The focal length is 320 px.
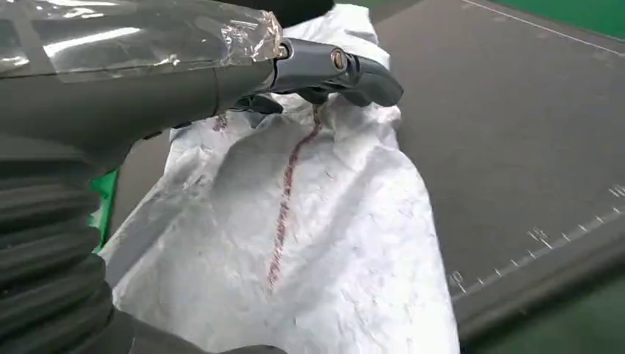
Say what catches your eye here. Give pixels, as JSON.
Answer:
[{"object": "parcel", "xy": [317, 244]}]

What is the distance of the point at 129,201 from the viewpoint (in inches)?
11.48
